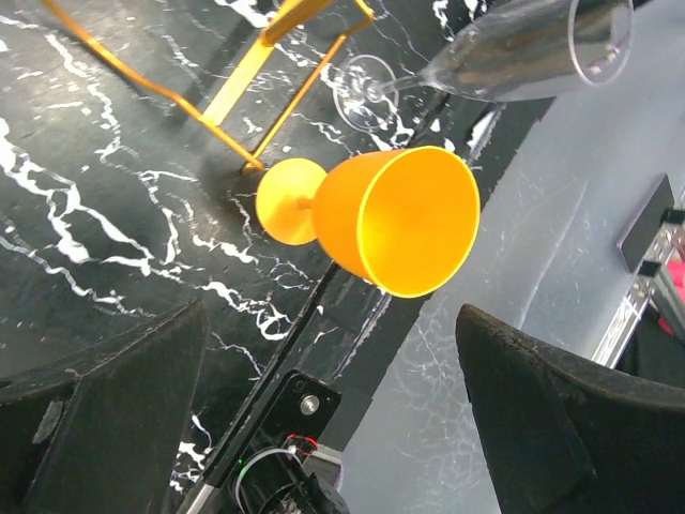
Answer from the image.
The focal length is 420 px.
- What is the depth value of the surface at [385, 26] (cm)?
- The z-distance from the camera to the surface at [385, 26] is 37.7 cm.
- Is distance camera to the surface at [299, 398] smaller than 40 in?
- Yes
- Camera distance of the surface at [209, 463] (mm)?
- Along the camera's viewing axis, the surface at [209, 463] is 373 mm out.
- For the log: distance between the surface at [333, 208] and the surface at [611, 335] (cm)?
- distance from the surface at [333, 208] to the surface at [611, 335] is roughly 67.9 cm
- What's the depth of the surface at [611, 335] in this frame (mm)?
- The range from the camera to the surface at [611, 335] is 693 mm.
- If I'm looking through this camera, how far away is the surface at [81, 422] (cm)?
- The estimated depth of the surface at [81, 422] from the camera is 7.6 cm.
